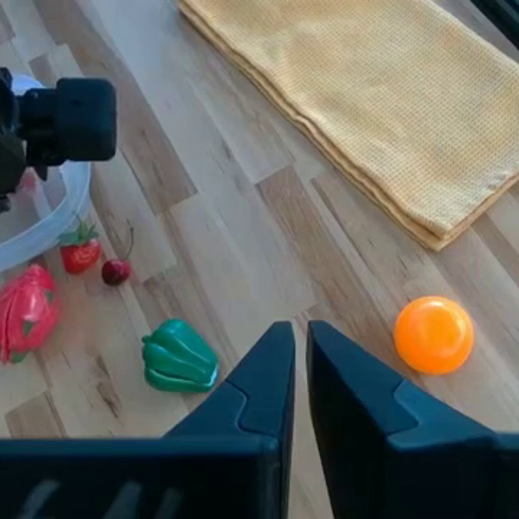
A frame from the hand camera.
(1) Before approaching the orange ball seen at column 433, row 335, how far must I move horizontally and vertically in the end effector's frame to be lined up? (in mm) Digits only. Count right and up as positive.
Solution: (115, -108)
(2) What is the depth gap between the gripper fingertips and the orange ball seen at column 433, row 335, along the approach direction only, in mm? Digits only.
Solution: 196
